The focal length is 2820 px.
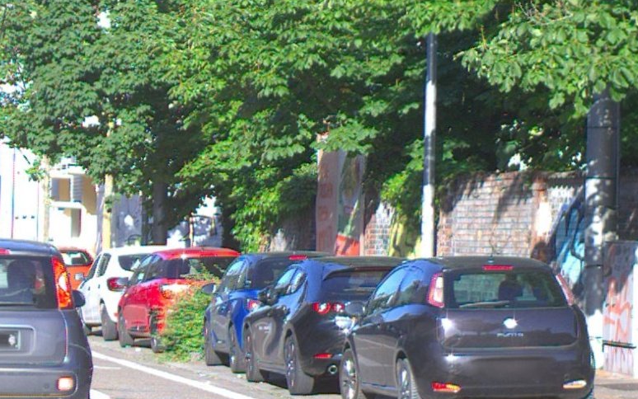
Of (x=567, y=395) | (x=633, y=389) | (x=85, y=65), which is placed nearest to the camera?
(x=567, y=395)

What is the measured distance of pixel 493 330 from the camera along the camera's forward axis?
24427mm

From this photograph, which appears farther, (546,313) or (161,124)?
(161,124)

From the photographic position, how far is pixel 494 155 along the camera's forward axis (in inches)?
1683

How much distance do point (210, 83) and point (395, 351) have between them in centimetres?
2221

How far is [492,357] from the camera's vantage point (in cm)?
2454

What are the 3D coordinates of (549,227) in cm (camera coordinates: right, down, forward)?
(288, 35, 3557)

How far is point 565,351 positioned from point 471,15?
9.70 meters

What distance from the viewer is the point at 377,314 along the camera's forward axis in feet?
87.7

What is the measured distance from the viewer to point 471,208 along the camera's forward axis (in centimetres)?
3912

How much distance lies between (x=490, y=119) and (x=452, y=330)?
1678 centimetres

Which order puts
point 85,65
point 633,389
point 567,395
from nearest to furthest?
point 567,395
point 633,389
point 85,65

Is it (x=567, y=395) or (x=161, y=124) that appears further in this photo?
(x=161, y=124)

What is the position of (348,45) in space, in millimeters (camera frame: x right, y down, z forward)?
(407, -2142, 39680)

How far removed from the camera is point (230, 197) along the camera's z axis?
6162 centimetres

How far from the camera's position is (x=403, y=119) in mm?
41678

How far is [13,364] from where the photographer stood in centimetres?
2013

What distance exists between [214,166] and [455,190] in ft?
53.7

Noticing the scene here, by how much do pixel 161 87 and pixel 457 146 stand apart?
13830mm

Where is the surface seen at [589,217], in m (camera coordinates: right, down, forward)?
(3.22, 0.21, 33.92)

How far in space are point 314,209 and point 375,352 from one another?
2080 centimetres

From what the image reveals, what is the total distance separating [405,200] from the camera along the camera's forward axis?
43.3 m

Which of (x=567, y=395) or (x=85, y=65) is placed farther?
(x=85, y=65)
